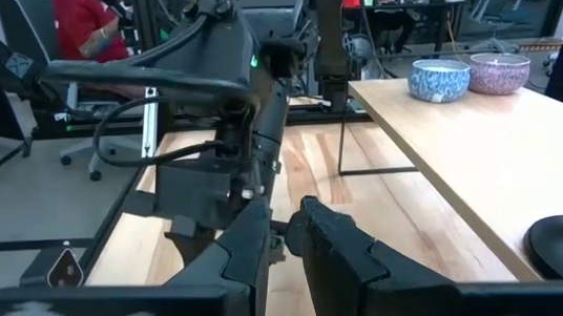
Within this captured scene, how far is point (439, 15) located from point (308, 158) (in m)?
4.506

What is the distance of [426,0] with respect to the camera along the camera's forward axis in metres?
4.030

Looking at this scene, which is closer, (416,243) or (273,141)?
(273,141)

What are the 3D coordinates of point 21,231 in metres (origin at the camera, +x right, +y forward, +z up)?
(-1.370, 1.704, -0.388)

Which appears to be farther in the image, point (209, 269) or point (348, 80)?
point (348, 80)

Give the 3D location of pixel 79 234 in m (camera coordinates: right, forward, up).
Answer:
(-1.037, 1.685, -0.393)

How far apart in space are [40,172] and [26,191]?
0.252 metres

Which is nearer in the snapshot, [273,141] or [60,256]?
[273,141]

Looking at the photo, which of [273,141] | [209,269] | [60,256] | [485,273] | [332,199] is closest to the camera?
[209,269]

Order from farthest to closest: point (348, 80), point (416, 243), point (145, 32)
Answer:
point (348, 80)
point (145, 32)
point (416, 243)

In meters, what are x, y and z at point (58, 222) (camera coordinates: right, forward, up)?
(-1.212, 1.774, -0.348)

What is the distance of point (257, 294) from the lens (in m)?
0.068

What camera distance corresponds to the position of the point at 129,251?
1.274 ft

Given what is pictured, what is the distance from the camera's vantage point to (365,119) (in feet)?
2.383

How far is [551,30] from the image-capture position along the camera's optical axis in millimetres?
4133

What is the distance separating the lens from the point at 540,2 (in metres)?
4.329

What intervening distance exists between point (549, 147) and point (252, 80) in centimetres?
24.5

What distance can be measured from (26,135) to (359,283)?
3394 mm

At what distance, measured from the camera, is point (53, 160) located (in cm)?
241.9

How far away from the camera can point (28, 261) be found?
1.511 m

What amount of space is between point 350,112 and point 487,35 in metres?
4.894

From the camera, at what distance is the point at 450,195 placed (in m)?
0.236

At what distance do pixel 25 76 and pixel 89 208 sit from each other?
1.464m
